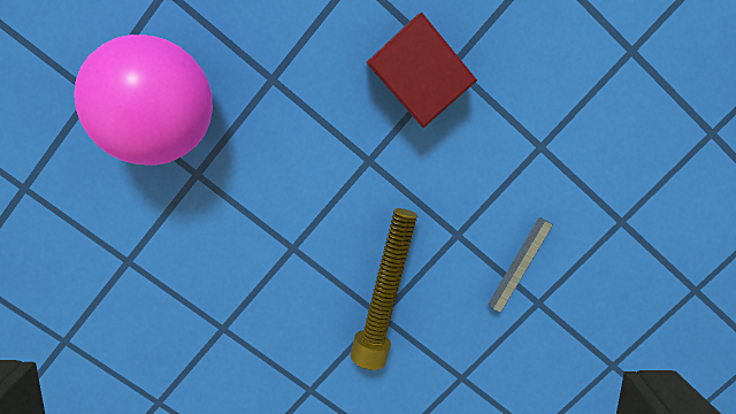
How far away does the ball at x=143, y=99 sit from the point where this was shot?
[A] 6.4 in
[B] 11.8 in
A

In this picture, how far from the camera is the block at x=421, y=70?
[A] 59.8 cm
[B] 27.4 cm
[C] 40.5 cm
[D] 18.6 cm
D

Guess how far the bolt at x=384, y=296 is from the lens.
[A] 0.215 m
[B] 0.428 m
A

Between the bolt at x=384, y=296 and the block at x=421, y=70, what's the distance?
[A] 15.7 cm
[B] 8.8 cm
B

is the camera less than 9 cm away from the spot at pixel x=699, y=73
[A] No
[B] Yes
A

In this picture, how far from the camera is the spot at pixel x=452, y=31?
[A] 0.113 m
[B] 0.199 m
B

